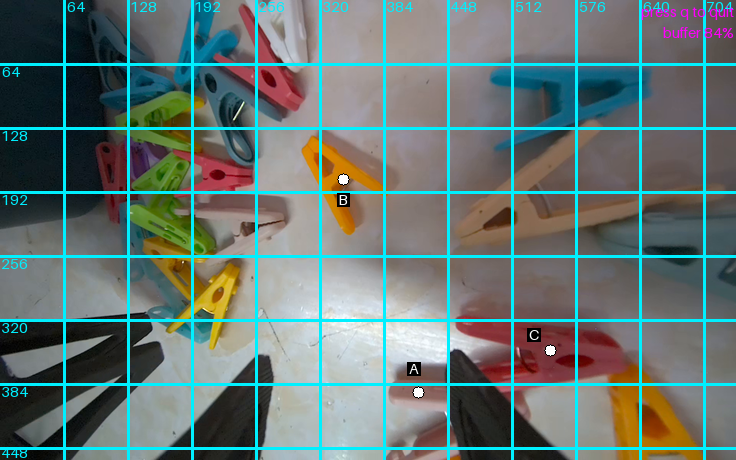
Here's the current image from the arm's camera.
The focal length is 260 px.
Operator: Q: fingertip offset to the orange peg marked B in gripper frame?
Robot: Left: 10 mm, up: 48 mm and forward: 66 mm
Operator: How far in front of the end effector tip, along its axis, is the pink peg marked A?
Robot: 18 mm
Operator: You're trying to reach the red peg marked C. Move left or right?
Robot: Right
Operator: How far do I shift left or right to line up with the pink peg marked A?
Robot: Right: 28 mm
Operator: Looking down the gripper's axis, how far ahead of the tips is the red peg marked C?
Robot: 9 mm
